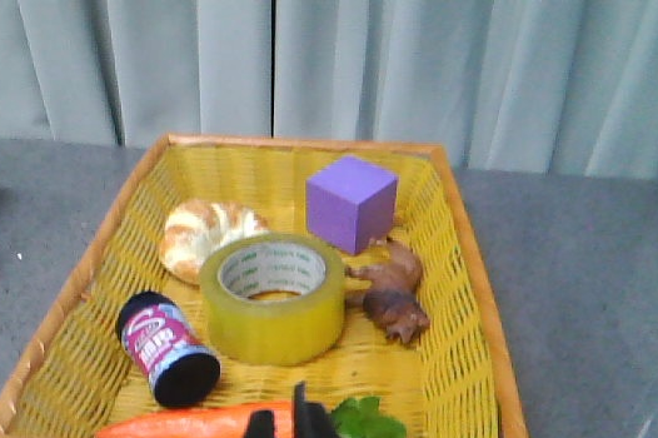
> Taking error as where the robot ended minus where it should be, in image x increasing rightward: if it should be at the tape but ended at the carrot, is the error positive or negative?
negative
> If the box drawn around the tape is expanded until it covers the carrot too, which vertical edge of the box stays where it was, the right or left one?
right
